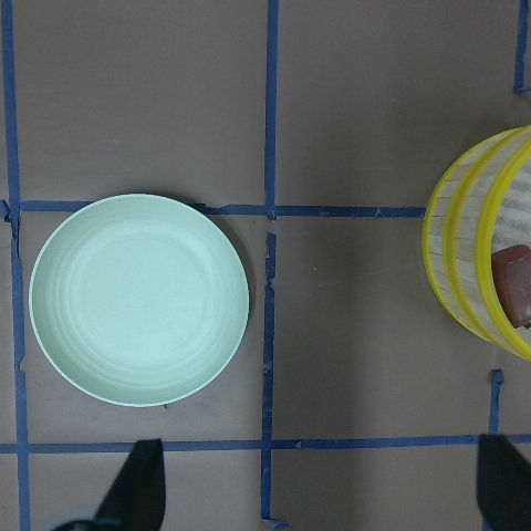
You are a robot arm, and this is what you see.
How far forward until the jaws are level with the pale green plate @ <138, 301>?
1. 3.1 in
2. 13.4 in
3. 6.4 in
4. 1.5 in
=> 2
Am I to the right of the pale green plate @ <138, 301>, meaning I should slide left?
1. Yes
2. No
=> 1
